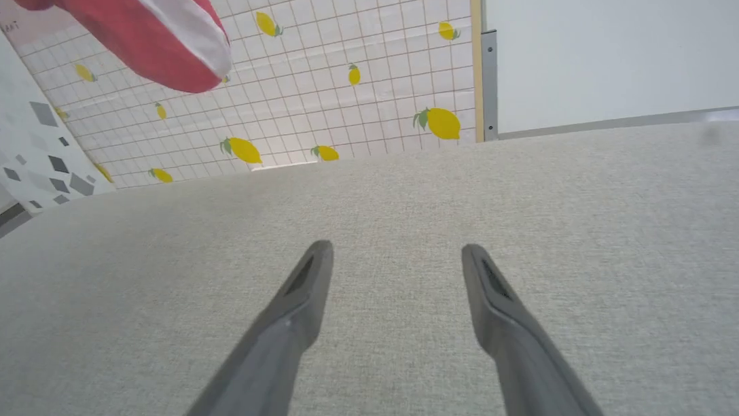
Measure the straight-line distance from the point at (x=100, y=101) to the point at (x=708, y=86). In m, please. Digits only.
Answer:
1.713
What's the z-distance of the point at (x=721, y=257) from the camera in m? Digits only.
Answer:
0.177
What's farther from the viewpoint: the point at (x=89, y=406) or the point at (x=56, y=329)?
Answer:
point at (x=56, y=329)
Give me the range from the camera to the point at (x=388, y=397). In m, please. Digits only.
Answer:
0.157
